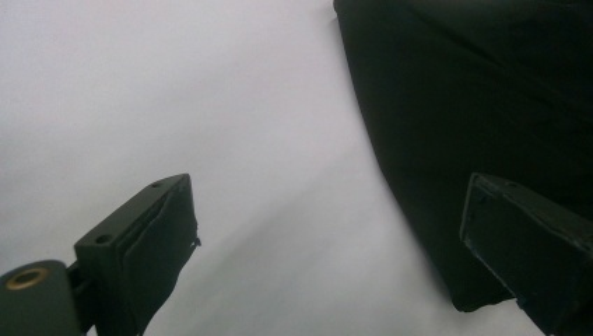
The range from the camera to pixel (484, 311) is 5.3 in.
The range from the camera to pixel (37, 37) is 6.8 in.
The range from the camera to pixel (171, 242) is 3.1 in.
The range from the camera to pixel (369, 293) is 5.3 in.
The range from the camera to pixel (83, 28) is 7.1 in.
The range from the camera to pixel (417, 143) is 6.4 in.
